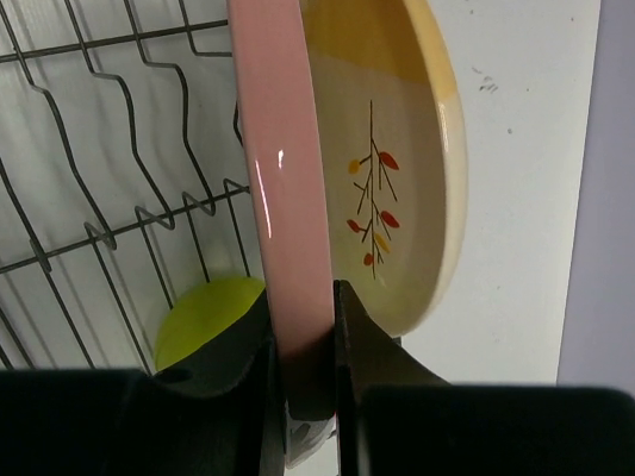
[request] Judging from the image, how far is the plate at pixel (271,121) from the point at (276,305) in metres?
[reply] 0.038m
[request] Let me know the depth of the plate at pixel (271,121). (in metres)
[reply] It's 0.091m away.
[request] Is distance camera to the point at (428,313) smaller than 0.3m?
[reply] yes
